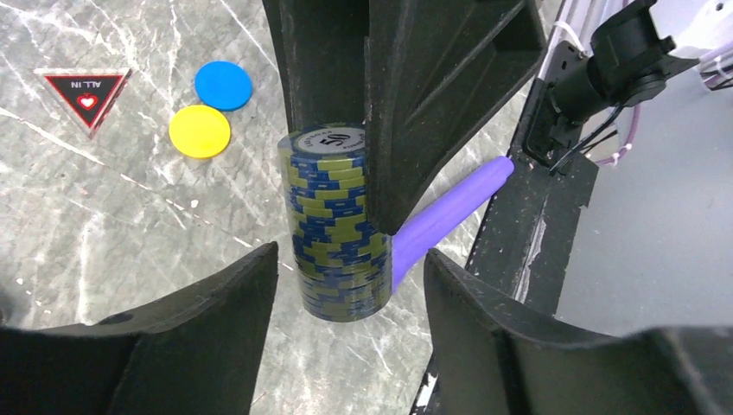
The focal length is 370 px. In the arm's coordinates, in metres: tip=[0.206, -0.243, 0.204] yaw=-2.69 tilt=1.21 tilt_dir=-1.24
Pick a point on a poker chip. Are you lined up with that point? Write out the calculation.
Poker chip: at (342, 251)
Where the gripper would land if lowered straight down: (350, 253)
Error right in the picture: about -0.008 m
Error up in the picture: about -0.004 m
Picture right, in the arm's axes = (cos(yaw), sin(yaw)) = (cos(-2.69), sin(-2.69)) = (-0.900, -0.436)
Picture up, in the arm's axes = (-sin(yaw), cos(yaw)) = (0.436, -0.900)
Move = error right * picture right + error up * picture up = -0.008 * (-0.900, -0.436) + (-0.004) * (0.436, -0.900) = (0.005, 0.007) m
Target = tip + move = (0.206, -0.243) + (0.005, 0.007) = (0.211, -0.236) m
Length of the move = sqrt(0.005^2 + 0.007^2) = 0.009 m
Lined up (within 0.02 m)? 0.009 < 0.02, so yes
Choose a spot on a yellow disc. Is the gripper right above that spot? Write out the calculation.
Yellow disc: at (200, 130)
Where the gripper would land if lowered straight down: (350, 253)
Error right in the picture: about -0.089 m
Error up in the picture: about 0.137 m
Picture right, in the arm's axes = (cos(yaw), sin(yaw)) = (cos(-2.69), sin(-2.69)) = (-0.900, -0.436)
Picture up, in the arm's axes = (-sin(yaw), cos(yaw)) = (0.436, -0.900)
Move = error right * picture right + error up * picture up = -0.089 * (-0.900, -0.436) + 0.137 * (0.436, -0.900) = (0.140, -0.084) m
Target = tip + move = (0.206, -0.243) + (0.140, -0.084) = (0.346, -0.327) m
Length of the move = sqrt(0.140^2 + (-0.084)^2) = 0.163 m
Lined up (within 0.02 m)? 0.163 >= 0.02, so no
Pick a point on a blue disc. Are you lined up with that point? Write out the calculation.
Blue disc: at (222, 82)
Where the gripper would land if lowered straight down: (350, 253)
Error right in the picture: about -0.077 m
Error up in the picture: about 0.187 m
Picture right, in the arm's axes = (cos(yaw), sin(yaw)) = (cos(-2.69), sin(-2.69)) = (-0.900, -0.436)
Picture up, in the arm's axes = (-sin(yaw), cos(yaw)) = (0.436, -0.900)
Move = error right * picture right + error up * picture up = -0.077 * (-0.900, -0.436) + 0.187 * (0.436, -0.900) = (0.151, -0.135) m
Target = tip + move = (0.206, -0.243) + (0.151, -0.135) = (0.357, -0.378) m
Length of the move = sqrt(0.151^2 + (-0.135)^2) = 0.203 m
Lined up (within 0.02 m)? 0.203 >= 0.02, so no
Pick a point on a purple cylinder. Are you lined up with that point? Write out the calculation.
Purple cylinder: at (431, 225)
Where the gripper would land if lowered straight down: (350, 253)
Error right in the picture: about 0.122 m
Error up in the picture: about 0.063 m
Picture right, in the arm's axes = (cos(yaw), sin(yaw)) = (cos(-2.69), sin(-2.69)) = (-0.900, -0.436)
Picture up, in the arm's axes = (-sin(yaw), cos(yaw)) = (0.436, -0.900)
Move = error right * picture right + error up * picture up = 0.122 * (-0.900, -0.436) + 0.063 * (0.436, -0.900) = (-0.082, -0.110) m
Target = tip + move = (0.206, -0.243) + (-0.082, -0.110) = (0.124, -0.353) m
Length of the move = sqrt((-0.082)^2 + (-0.110)^2) = 0.137 m
Lined up (within 0.02 m)? 0.137 >= 0.02, so no
